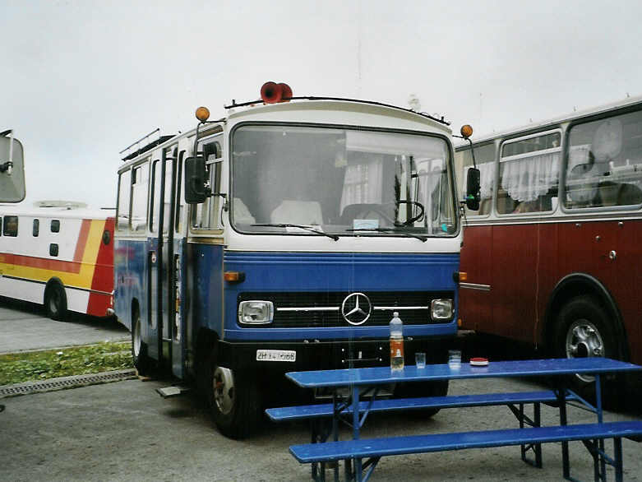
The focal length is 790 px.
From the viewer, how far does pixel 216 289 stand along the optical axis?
21.9ft

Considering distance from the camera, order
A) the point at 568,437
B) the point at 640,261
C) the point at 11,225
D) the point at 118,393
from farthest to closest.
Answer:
the point at 11,225
the point at 118,393
the point at 640,261
the point at 568,437

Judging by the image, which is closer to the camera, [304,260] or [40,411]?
[304,260]

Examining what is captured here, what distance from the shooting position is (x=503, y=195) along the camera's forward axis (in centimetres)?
958

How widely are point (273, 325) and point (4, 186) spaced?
9.14 ft

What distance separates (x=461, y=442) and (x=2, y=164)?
123 inches

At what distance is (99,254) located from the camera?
1636 cm

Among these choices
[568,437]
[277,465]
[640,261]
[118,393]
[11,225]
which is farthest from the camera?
[11,225]

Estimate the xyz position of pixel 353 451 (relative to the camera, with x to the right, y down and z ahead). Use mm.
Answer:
(190, 1248, 4684)

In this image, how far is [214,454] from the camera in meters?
6.28

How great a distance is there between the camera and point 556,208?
8538 millimetres

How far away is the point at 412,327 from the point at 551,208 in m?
2.78

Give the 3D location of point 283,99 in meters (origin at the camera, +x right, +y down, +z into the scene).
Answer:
(-0.32, -1.20, 6.70)

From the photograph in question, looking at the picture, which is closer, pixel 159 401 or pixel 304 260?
pixel 304 260

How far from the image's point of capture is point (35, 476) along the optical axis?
573 cm

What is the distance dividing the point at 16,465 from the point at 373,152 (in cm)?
384

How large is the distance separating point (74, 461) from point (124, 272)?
4855 millimetres

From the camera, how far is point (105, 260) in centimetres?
1627

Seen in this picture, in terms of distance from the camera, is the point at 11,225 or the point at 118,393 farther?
the point at 11,225

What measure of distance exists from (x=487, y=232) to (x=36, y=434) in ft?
18.8

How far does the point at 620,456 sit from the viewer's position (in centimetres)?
522

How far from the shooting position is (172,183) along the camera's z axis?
27.4 feet

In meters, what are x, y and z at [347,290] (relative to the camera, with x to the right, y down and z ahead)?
(0.22, 0.42, 6.59)
